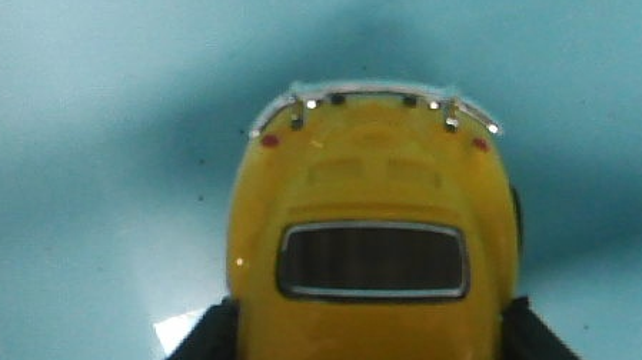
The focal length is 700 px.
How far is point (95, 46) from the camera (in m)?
0.150
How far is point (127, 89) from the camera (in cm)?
15.1
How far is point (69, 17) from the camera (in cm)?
14.9
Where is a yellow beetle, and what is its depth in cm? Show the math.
Location: (373, 252)
Endpoints: (239, 325), (499, 325)
Size in pixels = 499 - 239 = 260 px
Actual size ≈ 3.7 cm
Distance = focal length * actual size / size in pixels = 700 * 3.7 / 260 = 10.0 cm
